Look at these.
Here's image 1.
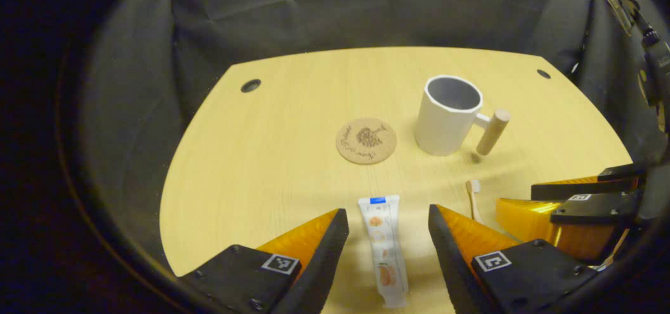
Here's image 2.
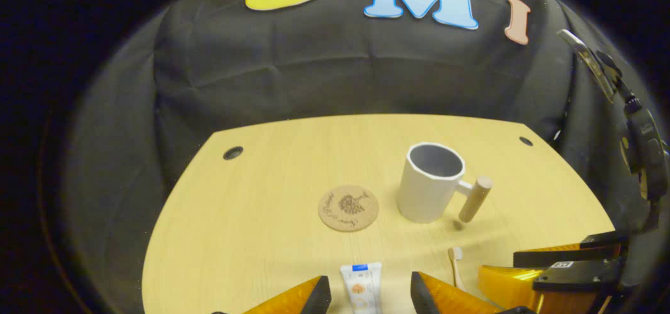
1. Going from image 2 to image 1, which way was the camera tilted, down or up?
down
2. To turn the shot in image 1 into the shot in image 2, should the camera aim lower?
no
